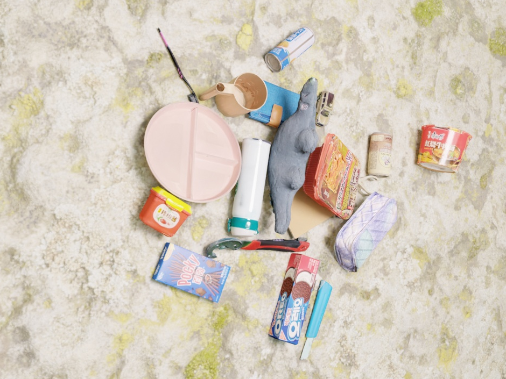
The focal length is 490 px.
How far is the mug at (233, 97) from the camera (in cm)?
109.8
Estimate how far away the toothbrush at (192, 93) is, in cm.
109.1
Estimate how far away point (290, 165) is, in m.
1.091
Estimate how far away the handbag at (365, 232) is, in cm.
125.5
